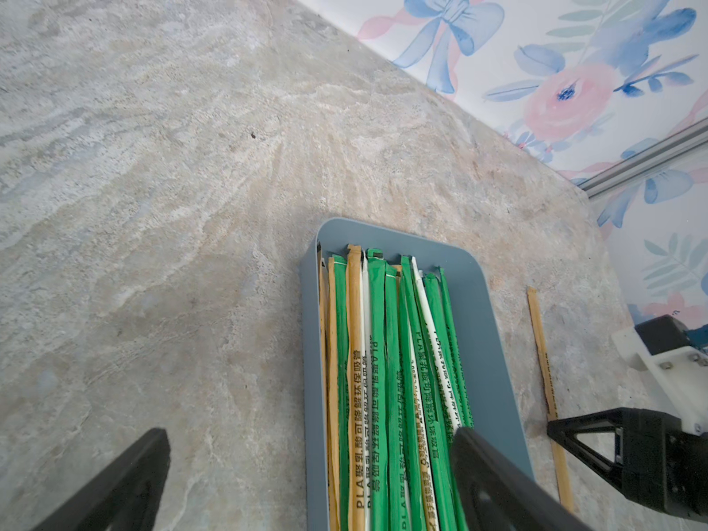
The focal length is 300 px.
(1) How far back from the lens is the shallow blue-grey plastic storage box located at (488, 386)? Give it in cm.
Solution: 26.3
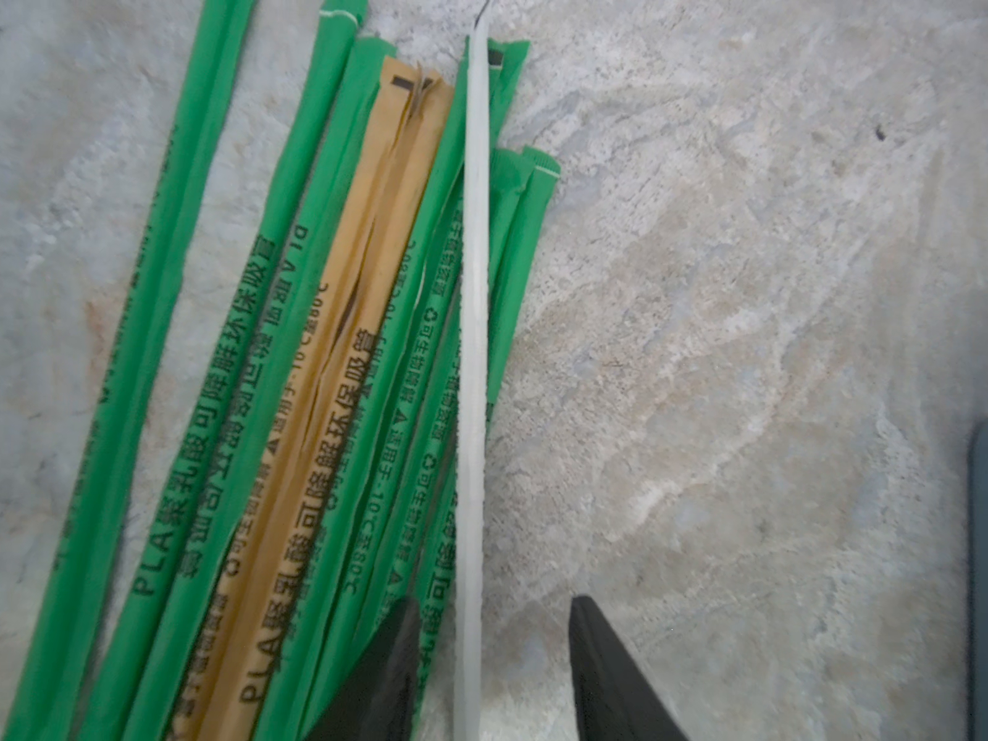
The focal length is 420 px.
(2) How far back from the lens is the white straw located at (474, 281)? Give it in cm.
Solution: 12.2
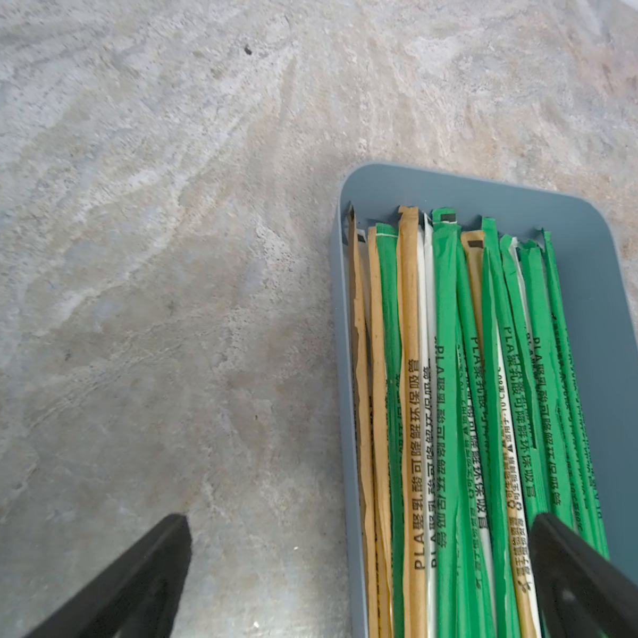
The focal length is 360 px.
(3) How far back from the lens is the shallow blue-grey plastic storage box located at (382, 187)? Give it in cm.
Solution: 18.9
